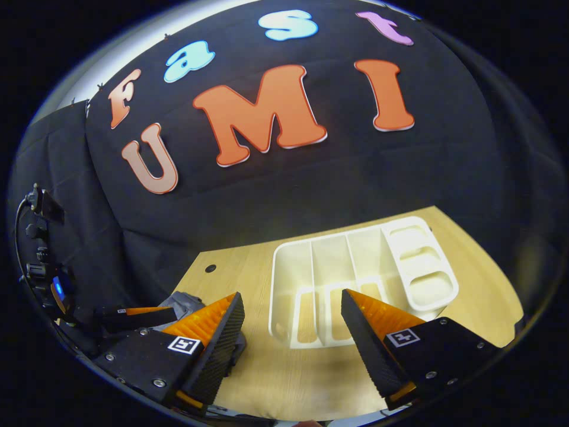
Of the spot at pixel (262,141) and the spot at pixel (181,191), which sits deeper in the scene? The spot at pixel (181,191).
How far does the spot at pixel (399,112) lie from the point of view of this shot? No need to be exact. 416 mm.
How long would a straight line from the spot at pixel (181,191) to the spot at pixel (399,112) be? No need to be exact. 835 mm.
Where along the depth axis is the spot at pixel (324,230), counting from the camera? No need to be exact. 733 mm.
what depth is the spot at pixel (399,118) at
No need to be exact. 427 mm.
